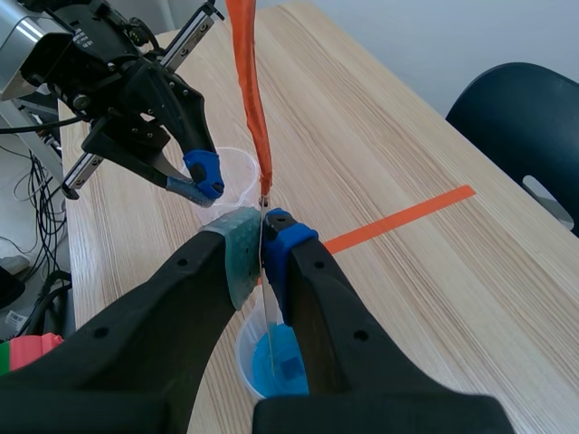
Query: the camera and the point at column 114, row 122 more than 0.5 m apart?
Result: No.
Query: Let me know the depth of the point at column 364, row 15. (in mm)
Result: 1035 mm.
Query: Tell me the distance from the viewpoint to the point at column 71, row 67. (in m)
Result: 0.235 m.
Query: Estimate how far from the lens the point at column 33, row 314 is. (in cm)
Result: 62.5 cm.
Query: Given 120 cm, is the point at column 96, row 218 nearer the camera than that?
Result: Yes.
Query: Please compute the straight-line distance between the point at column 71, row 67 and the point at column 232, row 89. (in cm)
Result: 45.0 cm.
